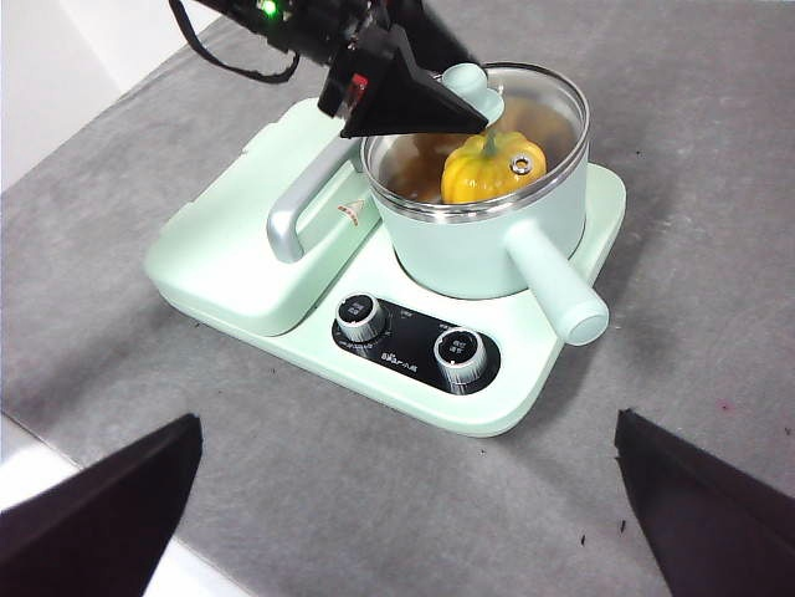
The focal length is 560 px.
Question: Please report the distance between the lens and the pumpkin.
Answer: The camera sees the pumpkin at a depth of 41.5 cm.

Question: The gripper should point straight at the pumpkin. How far must it move in each in-plane direction?
Answer: To face the pumpkin head-on, the hand should translate 5.8 cm to the right and 1.0 cm up.

Question: If I wanted my jaws lined up with the lid, how far would I slide sideways?
Answer: The TCP must translate sideways to align with the lid, by 9.7 cm to the right.

Question: The steamer right of the gripper? Yes or no?
Answer: Yes

Question: How much farther forward along the approach axis is the steamer than the fingertips?
Answer: The axial distance from the jaws to the steamer is 24.7 cm.

Question: In camera terms, does the TCP go up or down to point at the lid?
Answer: For the fingers to point right at the lid, the wrist-cam view says move up.

Question: Along the approach vector, what's the offset from the TCP to the lid?
Answer: In the gripper's forward direction, the gap from the tips to the lid measures 30.7 cm.

